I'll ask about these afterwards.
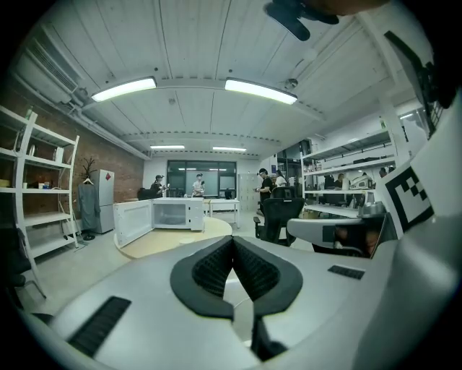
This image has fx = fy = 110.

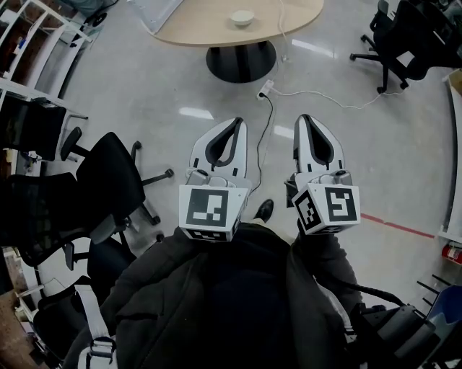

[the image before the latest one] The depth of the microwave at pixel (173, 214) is 0.83 metres.
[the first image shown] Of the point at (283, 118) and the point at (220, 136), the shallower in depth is the point at (283, 118).
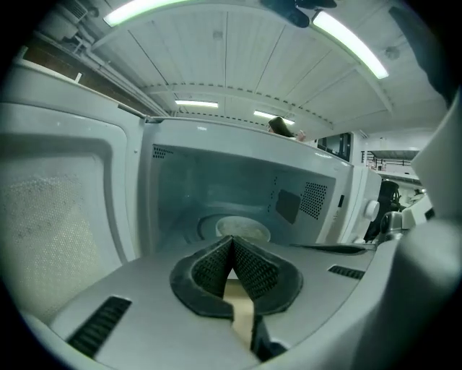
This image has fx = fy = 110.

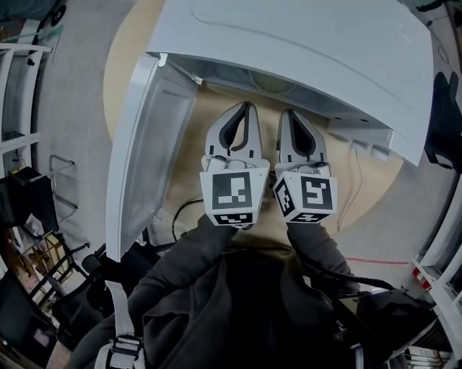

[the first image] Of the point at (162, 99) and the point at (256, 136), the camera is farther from the point at (256, 136).
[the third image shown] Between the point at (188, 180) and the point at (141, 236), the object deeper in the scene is the point at (188, 180).
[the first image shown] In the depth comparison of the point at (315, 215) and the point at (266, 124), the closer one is the point at (315, 215).
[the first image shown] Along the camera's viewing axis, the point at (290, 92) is 1.56 metres out.
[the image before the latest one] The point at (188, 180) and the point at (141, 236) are 0.24 metres apart.
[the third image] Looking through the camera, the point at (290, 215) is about 0.25 metres away.
